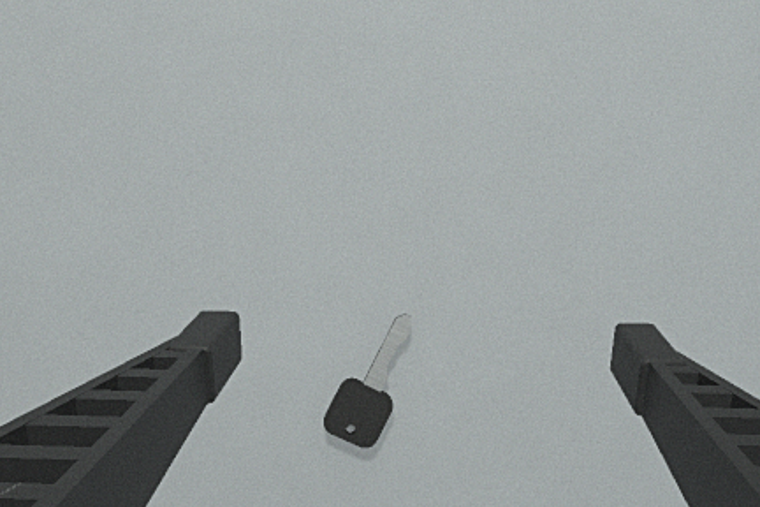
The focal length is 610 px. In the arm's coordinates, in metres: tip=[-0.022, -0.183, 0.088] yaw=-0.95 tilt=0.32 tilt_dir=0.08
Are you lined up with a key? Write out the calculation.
Key: pixel (366, 395)
Where the gripper would land: (383, 291)
Offset right in the picture ≈ -0.006 m
Offset up in the picture ≈ -0.043 m
Picture right, in the arm's axes = (cos(yaw), sin(yaw)) = (cos(-0.95), sin(-0.95)) = (0.582, -0.813)
Picture up, in the arm's axes = (-sin(yaw), cos(yaw)) = (0.813, 0.582)
Move = offset right × picture right + offset up × picture up = -0.006 × (0.582, -0.813) + (-0.043) × (0.813, 0.582) = (-0.038, -0.020) m
Goal = tip + move = (-0.022, -0.183) + (-0.038, -0.020) = (-0.060, -0.203) m
Length of the move = √((-0.038)² + (-0.020)²) = 0.043 m
Lined up (within 0.02 m)? 0.043 ≥ 0.02, so no
